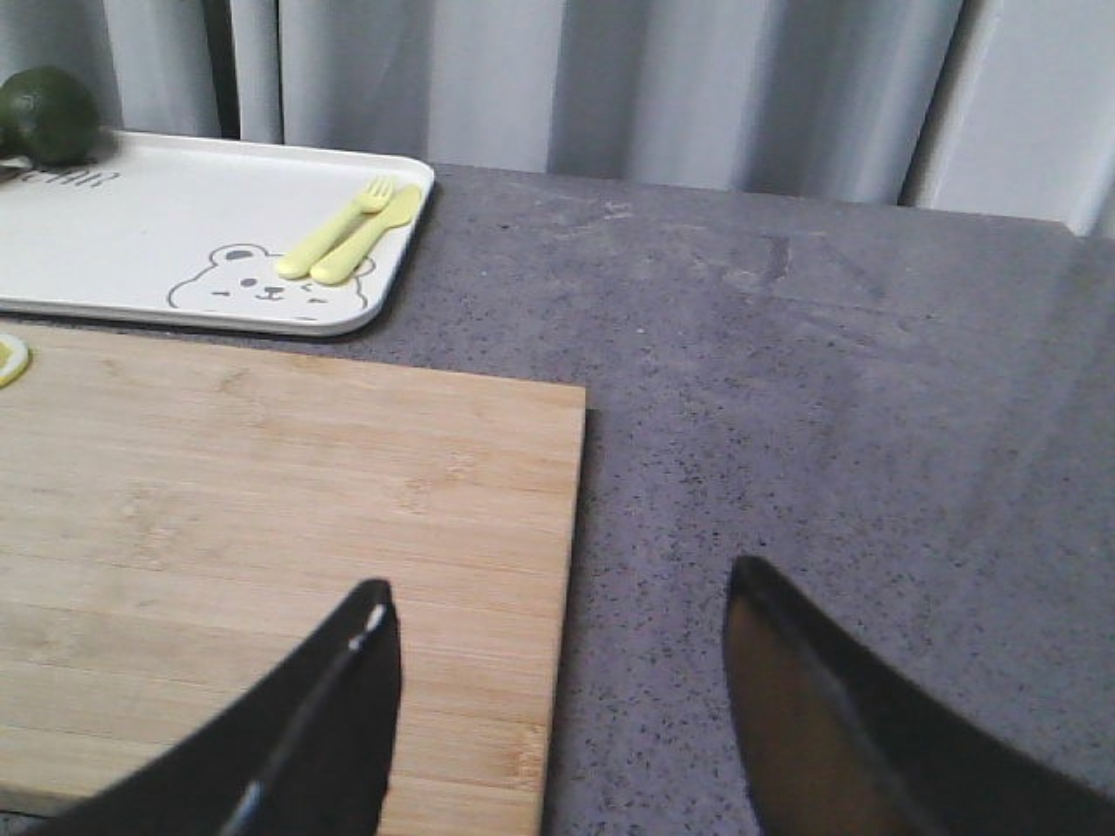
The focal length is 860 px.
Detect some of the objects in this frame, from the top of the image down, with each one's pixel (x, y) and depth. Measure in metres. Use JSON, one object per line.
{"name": "dark green round object", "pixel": [49, 117], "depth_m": 0.613}
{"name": "white tray", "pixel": [159, 229], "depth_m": 0.576}
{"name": "yellow plastic fork", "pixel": [297, 263], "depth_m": 0.538}
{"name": "wooden cutting board", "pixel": [176, 516], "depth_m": 0.346}

